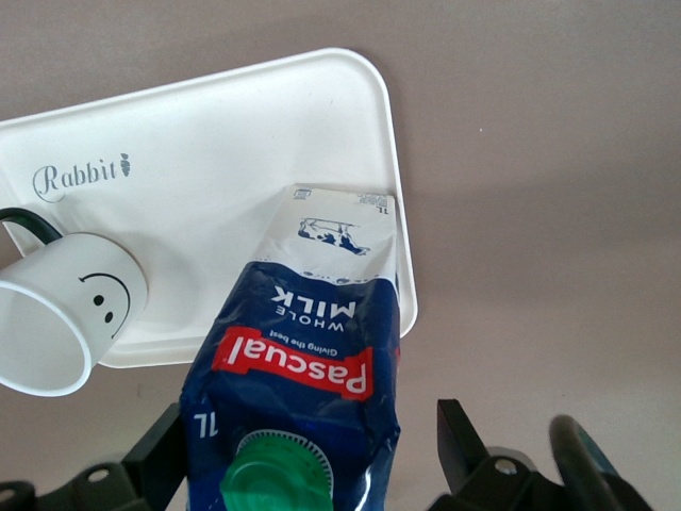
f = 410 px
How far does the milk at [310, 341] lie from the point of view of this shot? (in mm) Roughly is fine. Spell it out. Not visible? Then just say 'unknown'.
one hundred forty-nine millimetres
